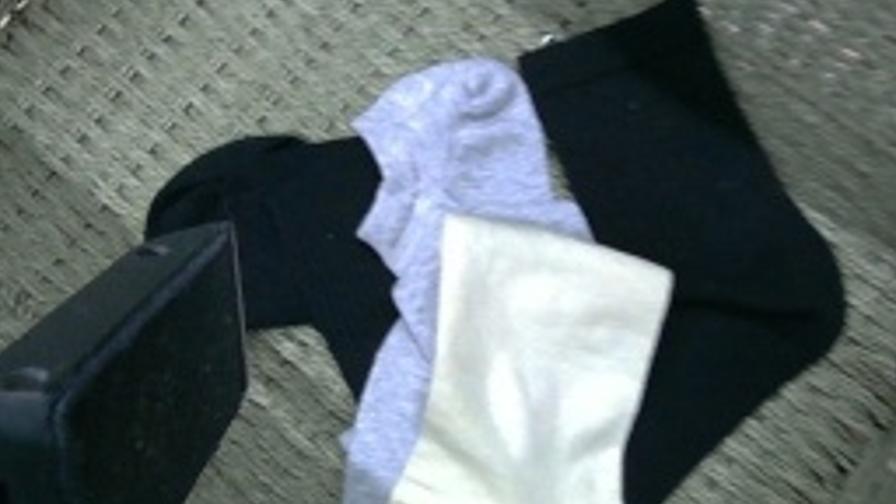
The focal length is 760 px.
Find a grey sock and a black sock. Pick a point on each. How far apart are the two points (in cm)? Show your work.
Grey sock: at (449, 131), depth ≈ 27.9 cm
Black sock: at (687, 204), depth ≈ 28.2 cm
Difference in the image plane ≈ 9.2 cm
Depth difference = 28.2 - 27.9 = 0.3 cm
Total distance = √(difference in the image plane² + depth difference²) = √(9.2² + 0.3²) = 9.2 cm
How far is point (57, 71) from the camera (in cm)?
31.6
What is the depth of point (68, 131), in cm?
30.9
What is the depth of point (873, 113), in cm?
27.5
